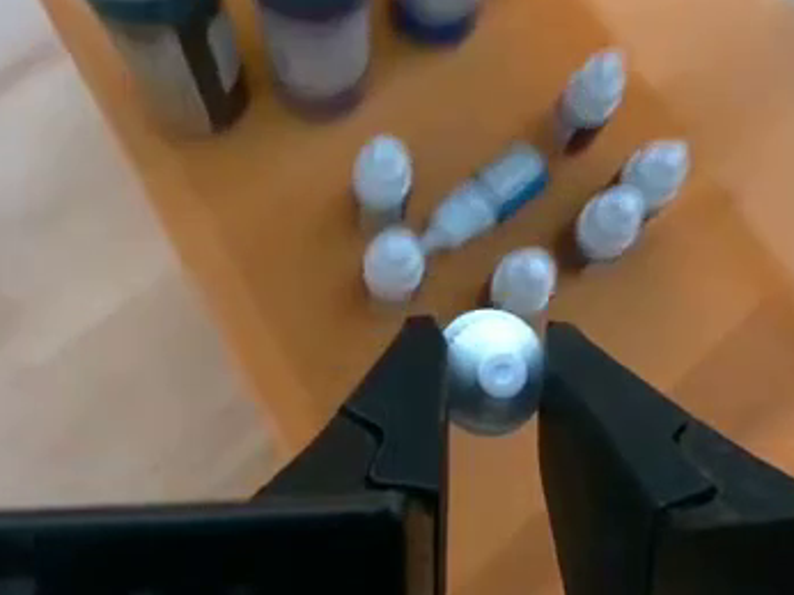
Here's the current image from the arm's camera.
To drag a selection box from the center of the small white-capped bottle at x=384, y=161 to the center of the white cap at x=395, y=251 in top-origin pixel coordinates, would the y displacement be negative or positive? positive
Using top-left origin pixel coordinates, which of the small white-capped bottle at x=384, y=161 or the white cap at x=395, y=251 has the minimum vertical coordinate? the small white-capped bottle
